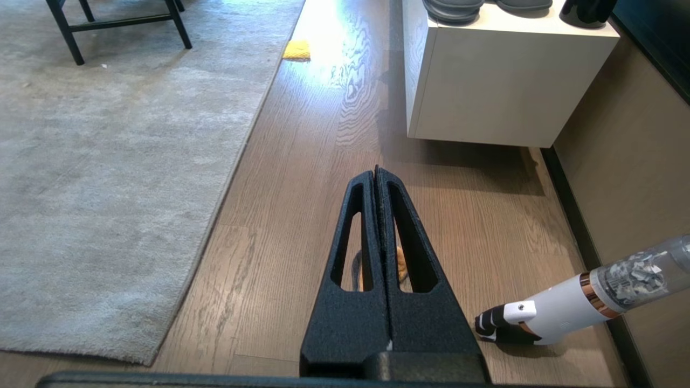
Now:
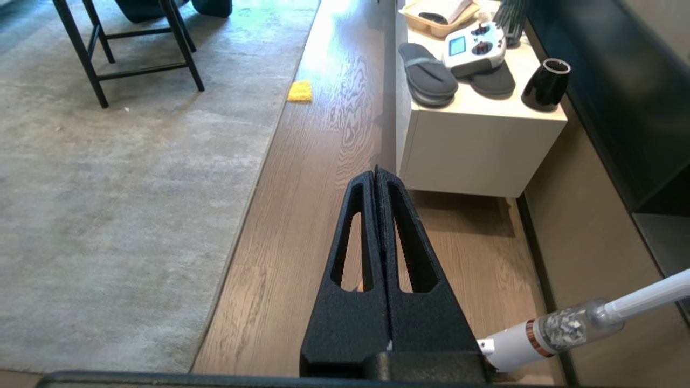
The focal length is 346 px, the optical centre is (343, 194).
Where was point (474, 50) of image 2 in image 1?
out of view
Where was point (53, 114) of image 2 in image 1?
[21, 70]
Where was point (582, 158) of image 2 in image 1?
[635, 87]
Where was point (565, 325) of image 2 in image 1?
[639, 272]
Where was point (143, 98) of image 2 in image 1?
[124, 56]
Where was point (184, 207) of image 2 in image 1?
[163, 164]
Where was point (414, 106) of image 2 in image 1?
[431, 25]
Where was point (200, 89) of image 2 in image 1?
[187, 47]
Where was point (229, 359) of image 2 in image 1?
[209, 331]
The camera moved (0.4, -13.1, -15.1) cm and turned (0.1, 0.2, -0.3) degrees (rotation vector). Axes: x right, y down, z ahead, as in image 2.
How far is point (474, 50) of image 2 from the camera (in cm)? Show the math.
Match in image 1: out of view, so can't triangulate
Depth by eye ≈ 93.4 cm
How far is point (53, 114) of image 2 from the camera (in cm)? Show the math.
Match in image 1: (21, 70)
Lens distortion: small
Without the rotation = (21, 70) rotated by (-0.1, -0.2, 0.3) degrees = (20, 69)
Disparity in y = 69 - 114 = -45 px
Pixels from centre = 69 - 194 = -125 px
Depth = (focal length × move down - pixels from centre × move ahead) / disparity = (346 × (-13.1) - (-125) × (-15.1)) / (-45) = (-4532.6 - 1887.5) / (-45) = -6420.1 / (-45) = 142.7 cm
